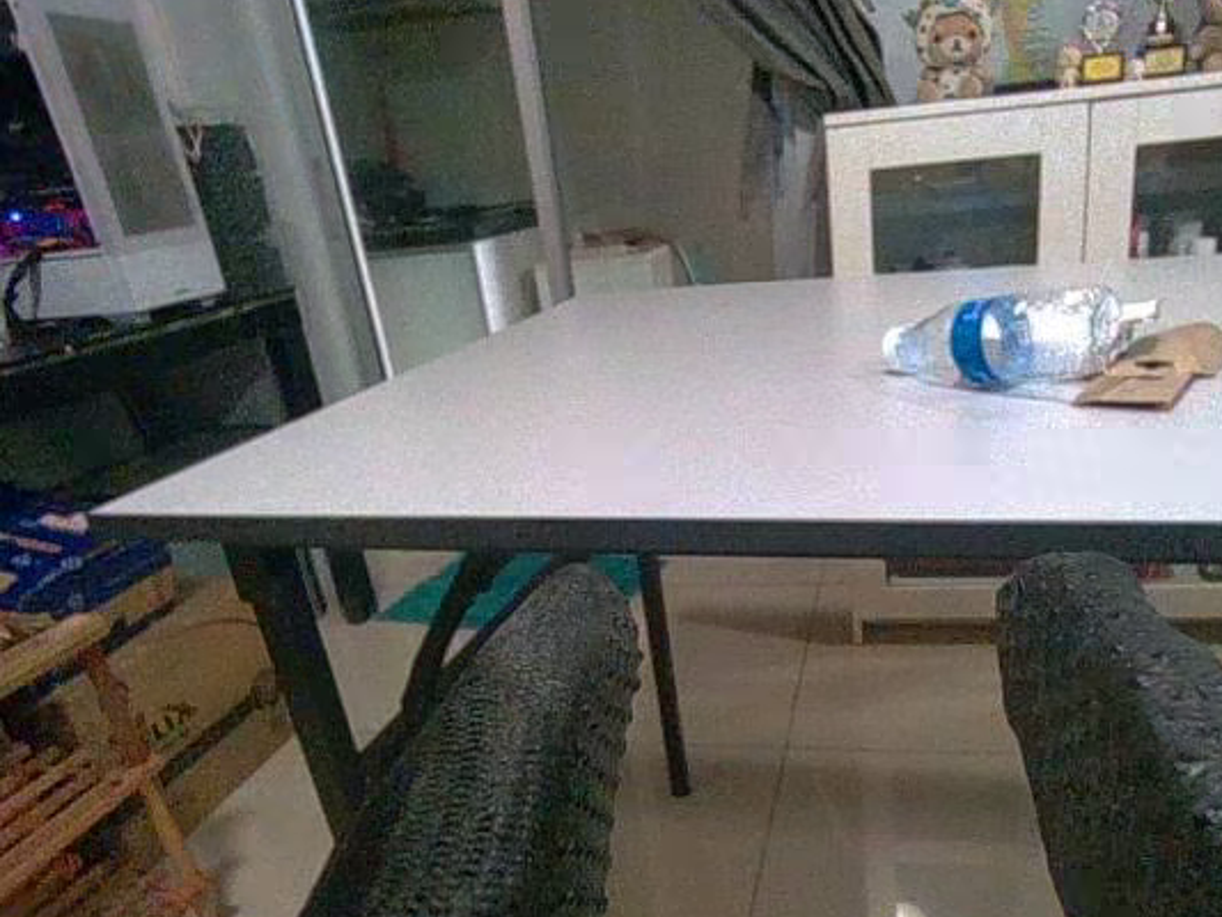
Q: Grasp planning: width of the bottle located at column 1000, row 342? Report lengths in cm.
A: Maybe 4.8 cm.
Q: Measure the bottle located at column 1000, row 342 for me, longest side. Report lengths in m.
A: I make the bottle located at column 1000, row 342 about 0.151 m.
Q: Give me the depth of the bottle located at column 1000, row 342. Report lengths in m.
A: Approximately 0.525 m.
